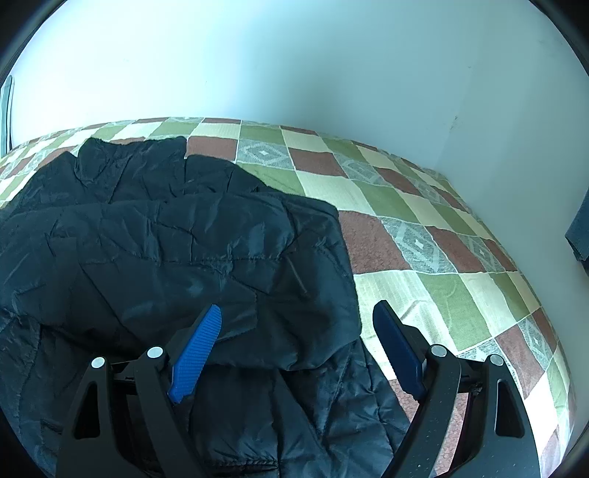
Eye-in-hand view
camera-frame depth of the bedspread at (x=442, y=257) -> It's about 10.9 inches away.
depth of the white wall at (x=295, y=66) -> It's about 18.1 inches away.
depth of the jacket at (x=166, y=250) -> It's about 6.1 inches away.
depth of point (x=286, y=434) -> It's about 3.3 inches away.
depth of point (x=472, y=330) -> It's about 7.3 inches away.
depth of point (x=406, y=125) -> It's about 23.9 inches away.
